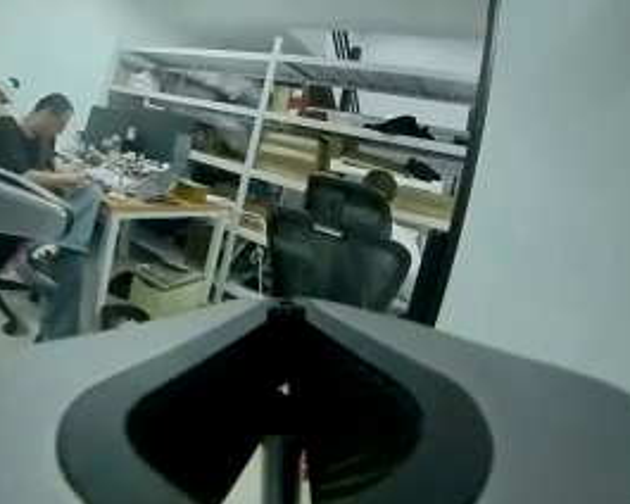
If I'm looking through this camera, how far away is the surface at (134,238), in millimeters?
2797 mm.

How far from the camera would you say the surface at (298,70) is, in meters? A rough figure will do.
2.28 m.

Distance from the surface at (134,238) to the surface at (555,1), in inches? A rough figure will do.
121 in.

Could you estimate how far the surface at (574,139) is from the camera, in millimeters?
229 mm.

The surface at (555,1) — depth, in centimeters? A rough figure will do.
23 cm.

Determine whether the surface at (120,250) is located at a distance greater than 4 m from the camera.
No.

